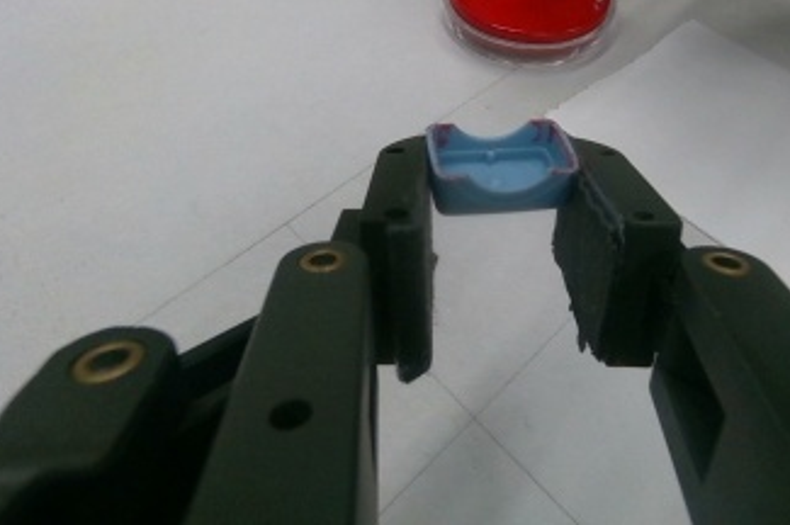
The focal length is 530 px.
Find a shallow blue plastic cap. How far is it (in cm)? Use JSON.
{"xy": [501, 168], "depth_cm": 8.5}
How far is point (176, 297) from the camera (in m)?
0.167
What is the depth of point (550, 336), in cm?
16.4
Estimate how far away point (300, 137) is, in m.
0.207
